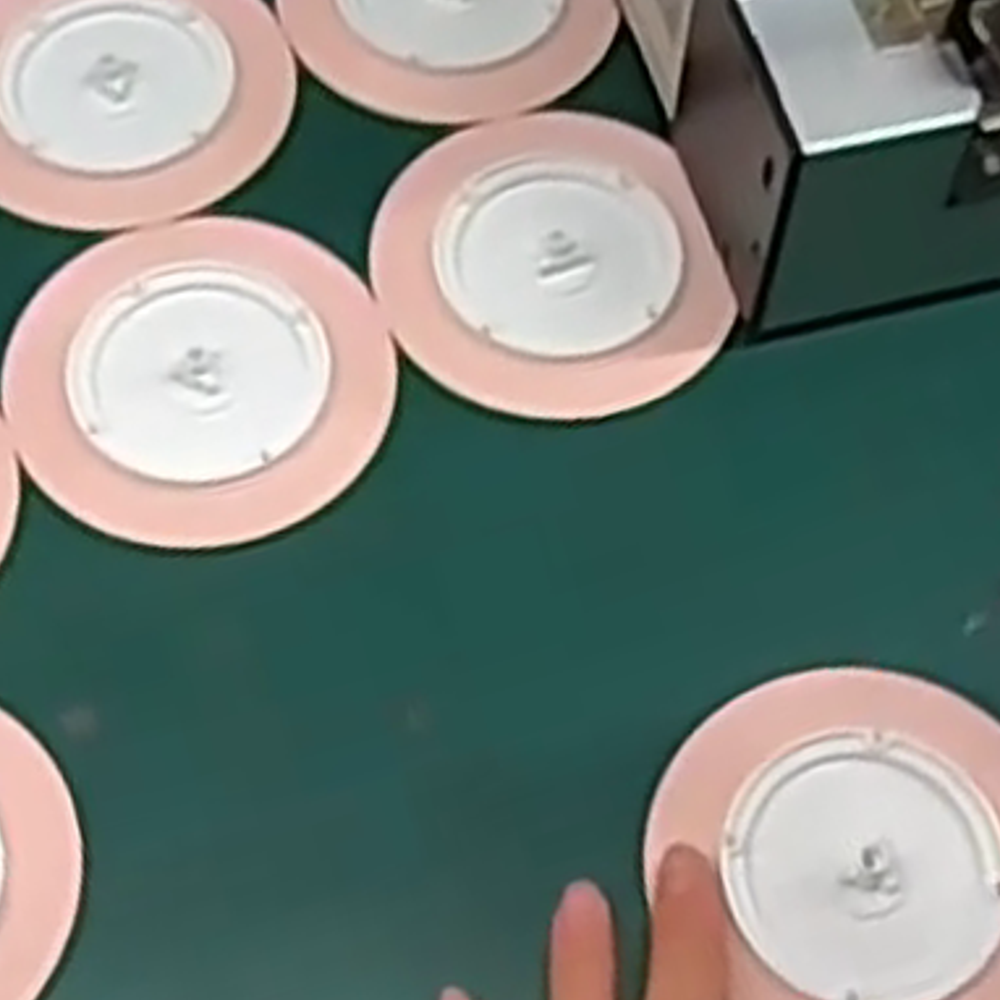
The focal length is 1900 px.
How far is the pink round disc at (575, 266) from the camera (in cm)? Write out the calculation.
Edge pixels: (369, 275), (729, 278)
True size: about 9.9 cm
Apparent size = sqrt((729 - 369)^2 + (278 - 275)^2) = 360 px
Distance from the camera = focal length * true size / apparent size = 1900 * 9.9 / 360 = 52.2 cm
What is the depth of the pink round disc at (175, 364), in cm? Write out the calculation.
Edge pixels: (0, 384), (396, 384)
True size: about 10.6 cm
Apparent size = 396 - 0 = 396 px
Distance from the camera = focal length * true size / apparent size = 1900 * 10.6 / 396 = 50.9 cm
